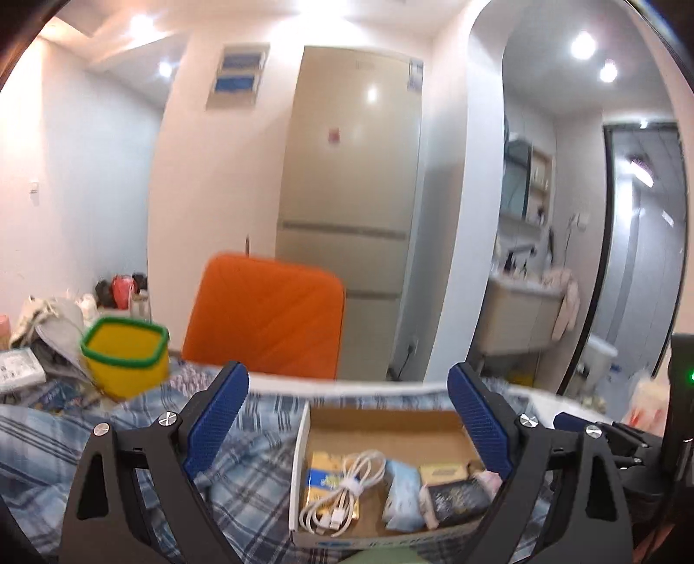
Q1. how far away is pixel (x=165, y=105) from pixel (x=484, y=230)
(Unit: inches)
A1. 144.5 inches

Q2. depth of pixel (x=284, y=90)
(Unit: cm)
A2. 121.8 centimeters

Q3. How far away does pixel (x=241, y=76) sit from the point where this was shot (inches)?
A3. 45.0 inches

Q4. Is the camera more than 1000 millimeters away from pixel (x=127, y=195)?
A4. Yes

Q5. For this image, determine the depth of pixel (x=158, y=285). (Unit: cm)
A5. 143.0 centimeters

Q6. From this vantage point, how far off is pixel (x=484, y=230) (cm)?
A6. 115.0 centimeters

